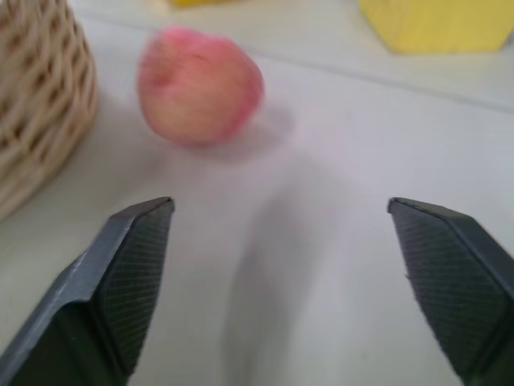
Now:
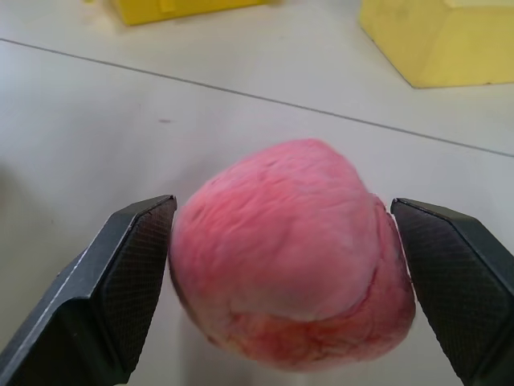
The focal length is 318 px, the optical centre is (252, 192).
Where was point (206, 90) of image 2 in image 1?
hidden
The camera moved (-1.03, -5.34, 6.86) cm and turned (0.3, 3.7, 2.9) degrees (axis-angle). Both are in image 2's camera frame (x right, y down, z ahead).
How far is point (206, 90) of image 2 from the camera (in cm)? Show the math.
In image 1: hidden, so can't triangulate
Depth ≈ 20.6 cm
